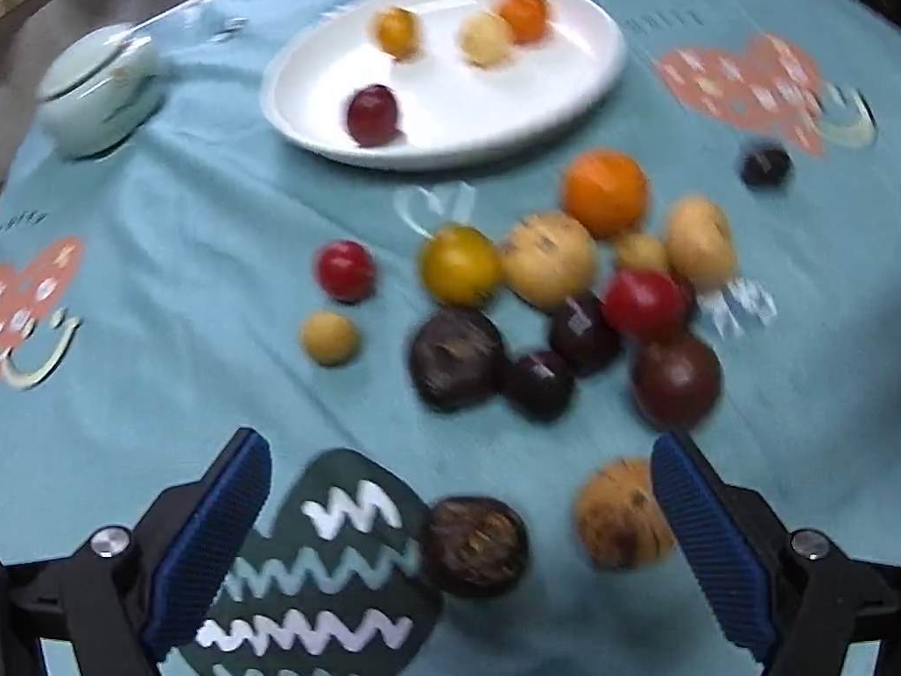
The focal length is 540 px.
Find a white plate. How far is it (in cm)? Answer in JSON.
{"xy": [461, 111], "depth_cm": 34.1}
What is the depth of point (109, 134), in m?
0.387
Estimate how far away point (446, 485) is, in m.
0.208
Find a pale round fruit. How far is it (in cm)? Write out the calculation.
Pixel: (329, 336)
Opposite edges: (309, 316), (351, 359)
Apparent span = sqrt((351 - 309)^2 + (359 - 316)^2) = 60 px
True span ≈ 2.8 cm
Depth = focal length * true span / apparent span = 540 * 2.8 / 60 = 25.2 cm
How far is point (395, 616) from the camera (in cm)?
17.6
